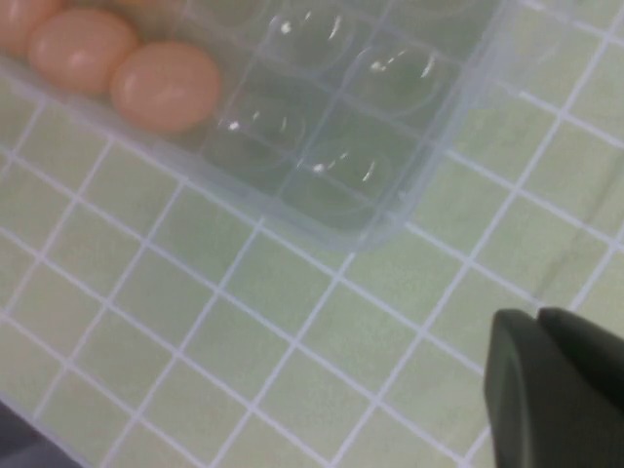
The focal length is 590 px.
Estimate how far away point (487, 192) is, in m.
0.283
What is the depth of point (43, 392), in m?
0.336
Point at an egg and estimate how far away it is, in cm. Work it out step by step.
Location: (76, 51)
Opposite edges: (46, 22), (114, 70)
Size in the image = sqrt((114 - 46)^2 + (70 - 22)^2) = 83 px
Physical size ≈ 4.6 cm
Depth = focal length * physical size / size in the image = 590 * 4.6 / 83 = 32.7 cm
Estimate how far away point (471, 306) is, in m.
0.281
